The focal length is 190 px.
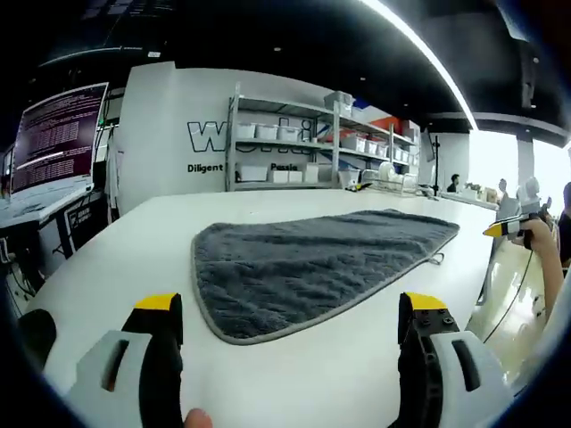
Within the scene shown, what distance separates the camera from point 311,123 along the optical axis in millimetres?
3152

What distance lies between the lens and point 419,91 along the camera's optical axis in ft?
8.981

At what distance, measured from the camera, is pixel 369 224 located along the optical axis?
19.33 inches

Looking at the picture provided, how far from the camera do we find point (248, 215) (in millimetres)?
578

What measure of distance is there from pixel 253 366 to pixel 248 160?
9.537 feet

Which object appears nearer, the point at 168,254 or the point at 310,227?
the point at 168,254

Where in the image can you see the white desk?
(125, 259)

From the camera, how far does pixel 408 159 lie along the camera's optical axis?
3.840 metres

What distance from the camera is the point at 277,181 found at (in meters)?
2.684

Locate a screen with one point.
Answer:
(55, 138)

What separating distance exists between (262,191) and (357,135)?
340.0 centimetres

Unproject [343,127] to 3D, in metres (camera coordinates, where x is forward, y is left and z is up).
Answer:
(3.439, -1.088, 1.745)

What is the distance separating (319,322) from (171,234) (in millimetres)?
383

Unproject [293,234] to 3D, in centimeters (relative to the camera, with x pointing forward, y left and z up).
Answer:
(38.1, -0.8, -4.3)

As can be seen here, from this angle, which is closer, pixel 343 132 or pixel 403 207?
pixel 403 207

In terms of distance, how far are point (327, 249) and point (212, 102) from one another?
2.918 m

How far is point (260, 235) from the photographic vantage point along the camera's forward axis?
379 mm

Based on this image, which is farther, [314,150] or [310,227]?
[314,150]

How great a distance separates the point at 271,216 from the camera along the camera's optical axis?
57.6 centimetres
